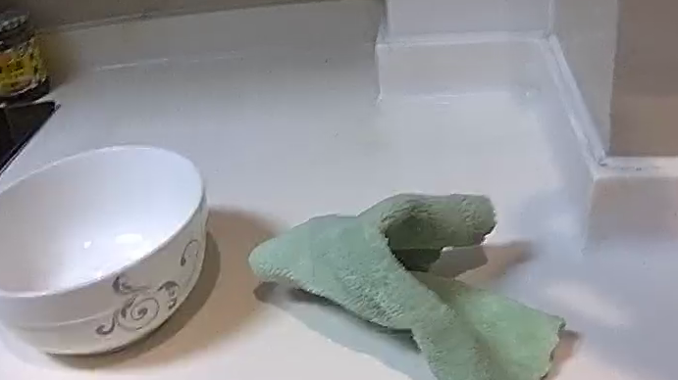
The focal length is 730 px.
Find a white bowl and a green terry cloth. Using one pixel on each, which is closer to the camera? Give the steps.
White bowl: pixel (86, 254), depth ~ 48.7 cm
Green terry cloth: pixel (490, 347), depth ~ 36.1 cm
Comparison: 36.1 < 48.7
Closer: green terry cloth
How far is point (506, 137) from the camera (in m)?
0.578
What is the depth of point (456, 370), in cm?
34.4
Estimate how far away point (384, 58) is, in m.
0.639
